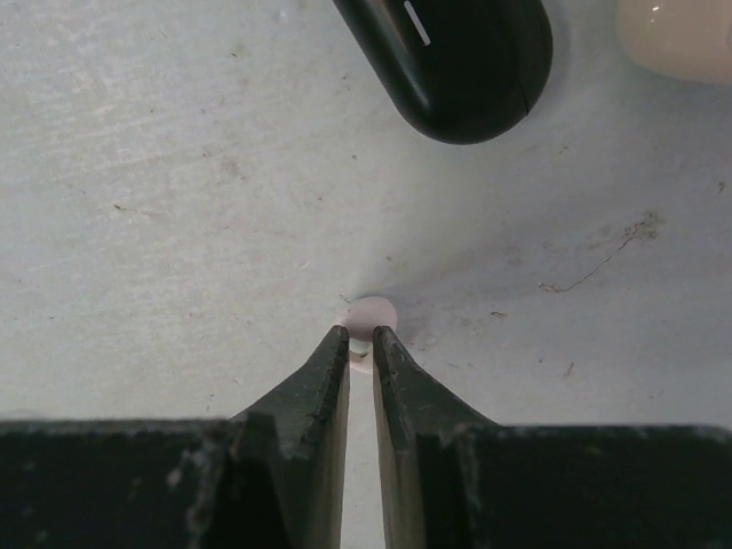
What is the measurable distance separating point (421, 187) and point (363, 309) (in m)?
0.044

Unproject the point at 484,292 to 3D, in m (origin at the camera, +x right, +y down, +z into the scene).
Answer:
(0.039, 0.006, 0.161)

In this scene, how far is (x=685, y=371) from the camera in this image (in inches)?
7.03

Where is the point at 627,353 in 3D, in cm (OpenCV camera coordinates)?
(9.2, 2.8, 17.4)

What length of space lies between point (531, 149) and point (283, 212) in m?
0.074

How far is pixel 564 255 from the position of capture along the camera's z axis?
0.156 m

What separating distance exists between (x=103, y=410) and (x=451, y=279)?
13.3cm

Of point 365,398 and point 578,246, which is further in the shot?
point 365,398

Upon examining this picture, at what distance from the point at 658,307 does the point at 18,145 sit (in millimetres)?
203

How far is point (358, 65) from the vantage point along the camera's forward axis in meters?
0.129

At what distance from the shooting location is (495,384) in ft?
0.585

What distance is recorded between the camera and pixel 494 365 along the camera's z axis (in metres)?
0.174

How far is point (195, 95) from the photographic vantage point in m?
0.131

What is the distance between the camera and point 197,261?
0.501 ft

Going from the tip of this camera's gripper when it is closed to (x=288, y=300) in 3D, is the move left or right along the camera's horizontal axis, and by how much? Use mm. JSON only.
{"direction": "left", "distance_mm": 23}

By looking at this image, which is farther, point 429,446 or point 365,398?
point 365,398

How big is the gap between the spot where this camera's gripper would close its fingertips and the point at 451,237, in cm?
4.1

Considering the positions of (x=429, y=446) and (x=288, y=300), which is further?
(x=288, y=300)

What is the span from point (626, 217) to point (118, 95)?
0.495ft

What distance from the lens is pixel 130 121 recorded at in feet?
0.438

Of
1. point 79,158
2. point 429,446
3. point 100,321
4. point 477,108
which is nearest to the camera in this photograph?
point 429,446

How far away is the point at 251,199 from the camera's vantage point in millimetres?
144

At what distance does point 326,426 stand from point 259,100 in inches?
3.55

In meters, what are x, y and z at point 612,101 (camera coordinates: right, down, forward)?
(0.068, -0.048, 0.136)

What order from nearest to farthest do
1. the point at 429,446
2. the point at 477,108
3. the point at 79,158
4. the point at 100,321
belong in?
the point at 429,446 < the point at 477,108 < the point at 79,158 < the point at 100,321

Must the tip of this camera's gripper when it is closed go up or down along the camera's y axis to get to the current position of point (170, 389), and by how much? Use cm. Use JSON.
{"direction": "down", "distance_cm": 2.3}

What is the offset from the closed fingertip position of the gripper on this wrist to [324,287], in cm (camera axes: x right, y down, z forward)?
(-1.1, -1.4, 0.9)
